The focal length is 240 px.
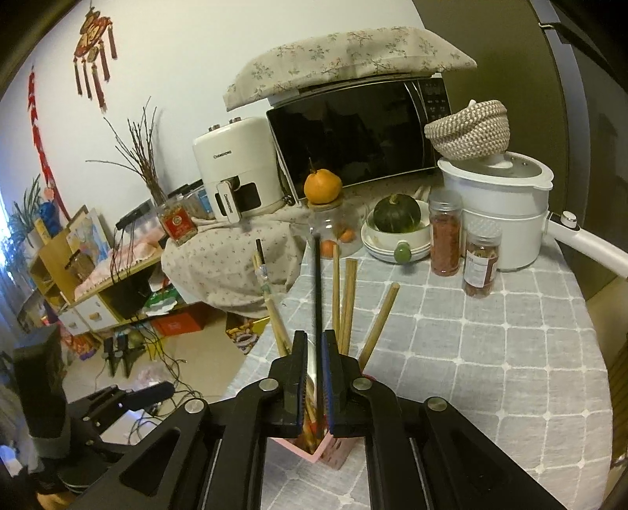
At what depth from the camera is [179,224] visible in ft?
2.22

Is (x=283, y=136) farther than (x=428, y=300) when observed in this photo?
Yes

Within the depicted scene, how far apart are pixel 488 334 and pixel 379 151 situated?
0.45 meters

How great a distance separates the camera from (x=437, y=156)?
494 mm

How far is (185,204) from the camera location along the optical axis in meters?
0.69

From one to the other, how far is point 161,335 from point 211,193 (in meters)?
0.78

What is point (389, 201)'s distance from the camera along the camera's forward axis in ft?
1.48

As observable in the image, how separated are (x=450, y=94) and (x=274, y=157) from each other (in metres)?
0.54

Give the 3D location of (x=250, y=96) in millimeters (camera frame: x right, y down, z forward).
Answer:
(-135, -371, 385)

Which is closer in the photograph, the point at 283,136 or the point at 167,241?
the point at 283,136

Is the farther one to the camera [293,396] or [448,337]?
[448,337]

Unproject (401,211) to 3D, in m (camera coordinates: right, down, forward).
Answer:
(0.164, -0.124, 0.434)

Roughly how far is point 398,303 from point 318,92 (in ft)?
1.54

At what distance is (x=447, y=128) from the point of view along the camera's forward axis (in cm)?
29.6

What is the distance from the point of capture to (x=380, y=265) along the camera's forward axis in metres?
0.48

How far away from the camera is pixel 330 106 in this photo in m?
0.44

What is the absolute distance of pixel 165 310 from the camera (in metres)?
0.80

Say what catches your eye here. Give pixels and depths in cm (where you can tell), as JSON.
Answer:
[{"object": "orange", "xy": [322, 186], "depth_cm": 45.5}, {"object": "green squash", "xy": [397, 220], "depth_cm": 43.5}, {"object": "black chopstick", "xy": [316, 290]}, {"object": "holder", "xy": [314, 447]}, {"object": "microwave", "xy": [361, 130], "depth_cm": 47.3}, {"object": "white pot", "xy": [506, 212], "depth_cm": 27.4}]
